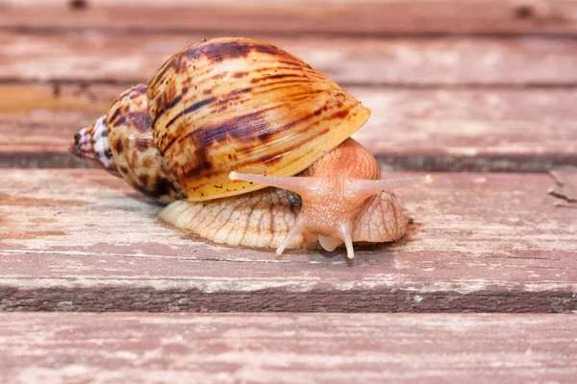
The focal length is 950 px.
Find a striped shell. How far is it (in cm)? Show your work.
Pixel: (244, 114)
Edge pixels: (150, 120), (365, 108)
Span in the image = √((365 − 150)² + (120 − 108)²) = 215 px
True span ≈ 5.4 cm
Distance = focal length × true span / span in the image = 950 × 5.4 / 215 = 23.9 cm
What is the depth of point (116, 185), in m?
0.280
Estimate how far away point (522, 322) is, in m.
0.210
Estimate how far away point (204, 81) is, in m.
0.239
